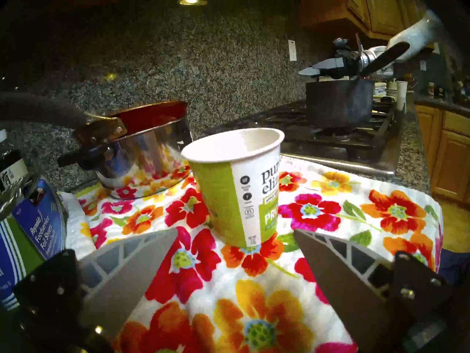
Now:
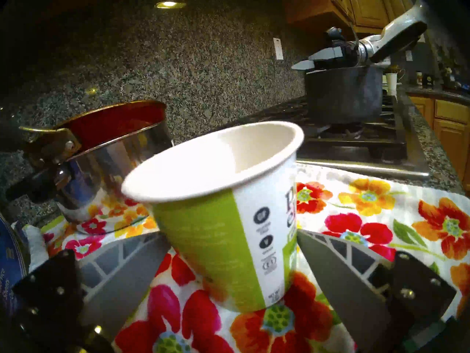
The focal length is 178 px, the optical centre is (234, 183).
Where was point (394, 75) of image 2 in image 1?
[405, 83]
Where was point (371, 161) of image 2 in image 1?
[348, 160]
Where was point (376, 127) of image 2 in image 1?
[362, 132]
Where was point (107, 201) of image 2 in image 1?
[138, 174]
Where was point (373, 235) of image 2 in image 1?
[326, 208]
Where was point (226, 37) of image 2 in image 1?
[242, 38]
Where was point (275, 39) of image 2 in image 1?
[289, 41]
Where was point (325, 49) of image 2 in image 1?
[328, 60]
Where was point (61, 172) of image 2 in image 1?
[108, 149]
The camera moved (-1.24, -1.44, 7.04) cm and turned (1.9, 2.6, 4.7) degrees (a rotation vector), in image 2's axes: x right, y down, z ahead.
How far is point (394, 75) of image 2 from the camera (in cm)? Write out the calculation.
Match in image 1: (405, 83)
Lens distortion: too large to triangulate
Depth ≈ 93.3 cm
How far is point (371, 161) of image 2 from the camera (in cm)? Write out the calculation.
Match in image 1: (348, 160)
Lens distortion: too large to triangulate
Depth ≈ 21.5 cm
